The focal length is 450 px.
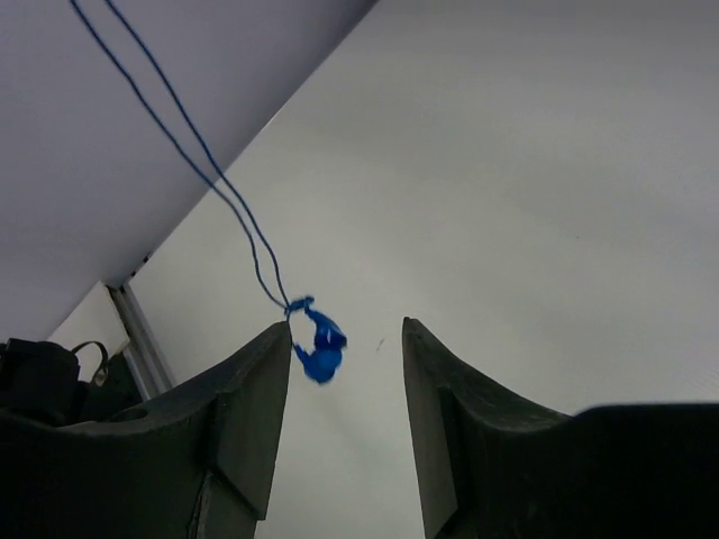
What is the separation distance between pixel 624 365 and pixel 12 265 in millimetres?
762

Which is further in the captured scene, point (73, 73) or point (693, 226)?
point (73, 73)

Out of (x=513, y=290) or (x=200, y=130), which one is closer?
(x=513, y=290)

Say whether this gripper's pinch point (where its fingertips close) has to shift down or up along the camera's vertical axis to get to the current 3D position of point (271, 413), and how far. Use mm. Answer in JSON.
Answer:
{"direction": "down", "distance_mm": 19}

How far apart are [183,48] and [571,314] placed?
24.74 inches

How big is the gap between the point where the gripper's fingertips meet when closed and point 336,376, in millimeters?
254

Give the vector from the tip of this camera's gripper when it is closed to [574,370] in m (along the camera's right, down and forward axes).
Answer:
(0.149, 0.046, 0.148)

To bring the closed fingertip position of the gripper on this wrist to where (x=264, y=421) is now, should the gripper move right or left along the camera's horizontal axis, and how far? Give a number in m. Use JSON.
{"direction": "left", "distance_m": 0.019}

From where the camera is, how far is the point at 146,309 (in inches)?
23.53

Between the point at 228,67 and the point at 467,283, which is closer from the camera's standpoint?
the point at 467,283

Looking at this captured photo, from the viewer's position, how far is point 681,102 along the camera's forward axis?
0.355m

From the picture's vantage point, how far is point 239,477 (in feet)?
0.296

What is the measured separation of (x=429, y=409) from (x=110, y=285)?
728mm

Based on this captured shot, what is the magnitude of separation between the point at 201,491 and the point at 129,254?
29.13 inches

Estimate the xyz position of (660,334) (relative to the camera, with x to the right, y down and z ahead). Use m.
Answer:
(0.192, 0.039, 0.282)

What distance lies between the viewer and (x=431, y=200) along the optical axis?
438 millimetres

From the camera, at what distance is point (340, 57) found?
26.45 inches

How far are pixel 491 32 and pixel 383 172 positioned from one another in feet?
0.720

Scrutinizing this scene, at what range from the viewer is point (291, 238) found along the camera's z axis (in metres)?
0.517

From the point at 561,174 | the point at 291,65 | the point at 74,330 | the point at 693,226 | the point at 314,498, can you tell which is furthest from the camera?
the point at 291,65

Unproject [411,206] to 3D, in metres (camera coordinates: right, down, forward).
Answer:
(0.050, -0.067, 0.447)

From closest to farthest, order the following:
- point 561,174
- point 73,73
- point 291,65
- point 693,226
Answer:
point 693,226 → point 561,174 → point 73,73 → point 291,65

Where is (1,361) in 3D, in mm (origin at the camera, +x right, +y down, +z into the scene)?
(-332, 81, 404)

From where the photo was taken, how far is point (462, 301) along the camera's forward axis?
36.6 cm

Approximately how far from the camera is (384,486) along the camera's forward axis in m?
0.324

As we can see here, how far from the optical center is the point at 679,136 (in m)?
0.341

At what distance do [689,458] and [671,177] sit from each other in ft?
1.226
